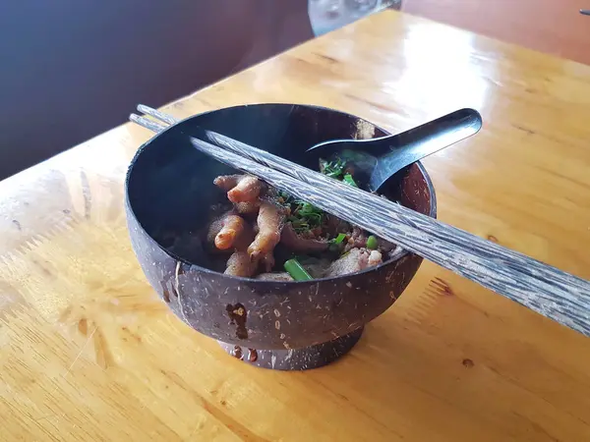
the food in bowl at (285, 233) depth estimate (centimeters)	37.2
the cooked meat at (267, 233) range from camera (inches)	14.3
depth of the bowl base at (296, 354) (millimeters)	365
